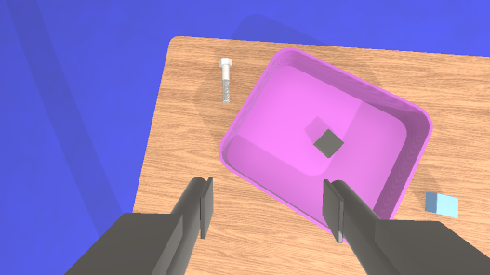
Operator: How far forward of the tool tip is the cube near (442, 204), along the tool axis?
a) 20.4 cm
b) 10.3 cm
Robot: a)
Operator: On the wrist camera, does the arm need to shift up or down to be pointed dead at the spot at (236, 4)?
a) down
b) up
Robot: b)
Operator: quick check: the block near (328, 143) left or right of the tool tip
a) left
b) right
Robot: b)
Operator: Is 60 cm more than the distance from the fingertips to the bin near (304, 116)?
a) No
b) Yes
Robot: b)
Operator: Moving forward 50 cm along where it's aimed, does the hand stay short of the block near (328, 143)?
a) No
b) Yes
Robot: a)
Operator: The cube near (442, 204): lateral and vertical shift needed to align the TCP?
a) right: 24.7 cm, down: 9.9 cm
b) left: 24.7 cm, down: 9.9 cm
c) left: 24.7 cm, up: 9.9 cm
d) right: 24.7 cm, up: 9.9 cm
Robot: a)
